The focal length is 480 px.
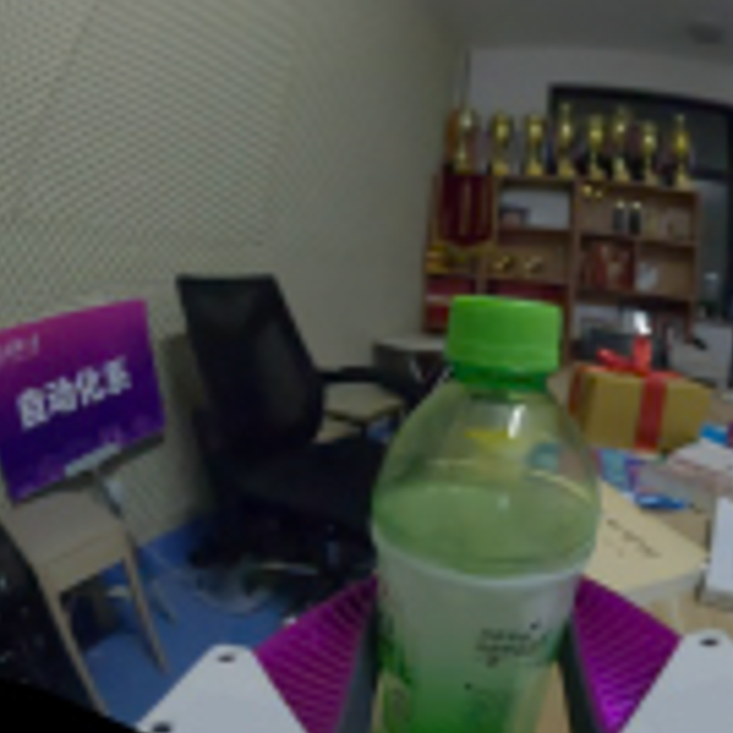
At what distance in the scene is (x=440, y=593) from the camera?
91mm

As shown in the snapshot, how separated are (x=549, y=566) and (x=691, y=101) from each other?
368.1cm

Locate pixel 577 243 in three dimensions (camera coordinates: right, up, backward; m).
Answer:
(1.268, 0.784, -2.685)

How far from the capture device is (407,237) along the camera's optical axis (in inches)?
110.77

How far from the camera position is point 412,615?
97mm

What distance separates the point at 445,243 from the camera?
3.064 meters

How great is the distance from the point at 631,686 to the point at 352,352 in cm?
241.0

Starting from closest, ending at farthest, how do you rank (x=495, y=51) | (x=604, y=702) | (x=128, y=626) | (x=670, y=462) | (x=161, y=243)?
(x=604, y=702), (x=670, y=462), (x=128, y=626), (x=161, y=243), (x=495, y=51)

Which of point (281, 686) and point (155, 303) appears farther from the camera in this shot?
point (155, 303)

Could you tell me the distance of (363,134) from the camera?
2.165m

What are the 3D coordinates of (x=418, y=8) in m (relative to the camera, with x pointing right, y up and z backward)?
(0.171, 2.175, -2.274)

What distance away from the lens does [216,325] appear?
1.244m

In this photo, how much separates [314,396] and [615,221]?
7.568 ft

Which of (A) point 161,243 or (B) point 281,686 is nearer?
(B) point 281,686

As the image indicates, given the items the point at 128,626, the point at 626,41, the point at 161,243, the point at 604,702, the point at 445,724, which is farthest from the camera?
the point at 626,41

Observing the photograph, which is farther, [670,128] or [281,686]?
[670,128]

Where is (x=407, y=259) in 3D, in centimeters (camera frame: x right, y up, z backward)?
(23.3, 65.0, -285.8)

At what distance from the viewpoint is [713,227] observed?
251.0cm

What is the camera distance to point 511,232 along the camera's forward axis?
9.692 feet

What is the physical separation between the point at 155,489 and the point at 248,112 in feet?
4.313

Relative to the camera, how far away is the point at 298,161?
1.813 meters

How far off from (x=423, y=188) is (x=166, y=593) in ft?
8.525

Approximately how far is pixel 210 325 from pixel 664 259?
2699mm
